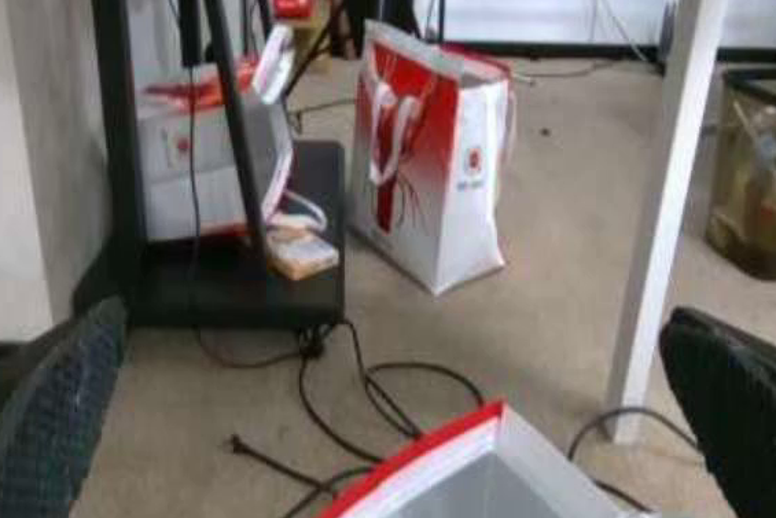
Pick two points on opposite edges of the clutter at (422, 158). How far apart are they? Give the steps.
True size ~ 29.3 cm
Endpoints: (353, 153), (501, 165)
Size in the image = sqrt((501 - 353)**2 + (165 - 153)**2) = 148 px
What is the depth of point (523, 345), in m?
1.09
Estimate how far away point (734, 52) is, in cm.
277.8
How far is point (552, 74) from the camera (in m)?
2.55
